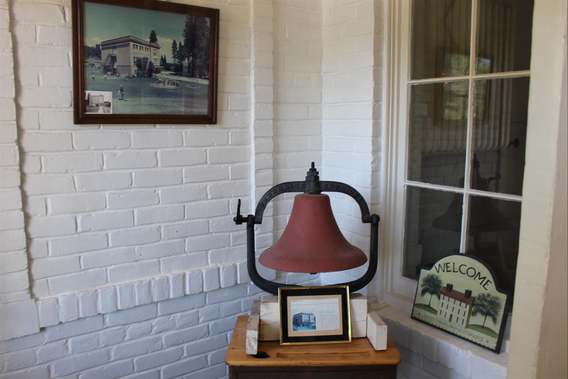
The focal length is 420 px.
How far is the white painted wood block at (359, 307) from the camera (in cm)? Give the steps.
Edges: (358, 292), (358, 321)
True size ~ 11.5 cm
Size in pixels = 321 - 292 = 29 px
Depth = focal length * true size / size in pixels = 420 * 11.5 / 29 = 166.6 cm
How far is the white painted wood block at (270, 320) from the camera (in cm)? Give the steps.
Edges: (269, 295), (269, 340)
True size ~ 18.0 cm
Size in pixels = 340 - 295 = 45 px
Depth = focal length * true size / size in pixels = 420 * 18.0 / 45 = 168.0 cm
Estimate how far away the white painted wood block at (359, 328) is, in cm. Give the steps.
Edges: (358, 320), (358, 337)
True size ~ 6.8 cm
Size in pixels = 337 - 320 = 17 px
Depth = focal length * true size / size in pixels = 420 * 6.8 / 17 = 168.0 cm
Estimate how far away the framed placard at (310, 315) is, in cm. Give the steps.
Edges: (279, 315), (350, 315)
True size ~ 28.4 cm
Size in pixels = 350 - 279 = 71 px
Depth = focal length * true size / size in pixels = 420 * 28.4 / 71 = 168.0 cm
